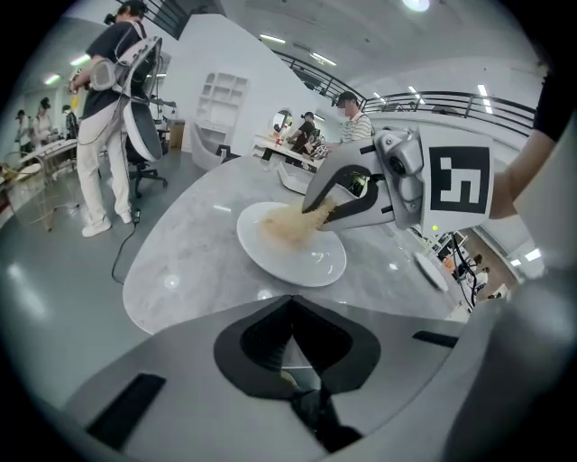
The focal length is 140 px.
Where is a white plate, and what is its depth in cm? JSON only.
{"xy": [315, 265], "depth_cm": 16.0}
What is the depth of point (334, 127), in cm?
400.4
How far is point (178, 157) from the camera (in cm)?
200.1
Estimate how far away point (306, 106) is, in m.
2.628
